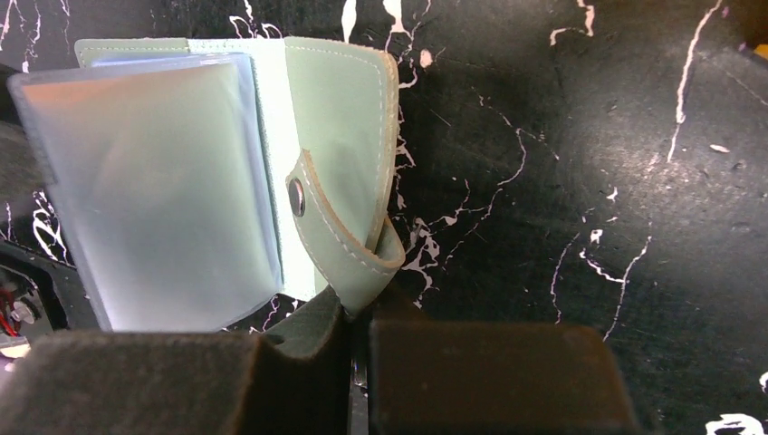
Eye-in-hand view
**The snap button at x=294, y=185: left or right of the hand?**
Left.

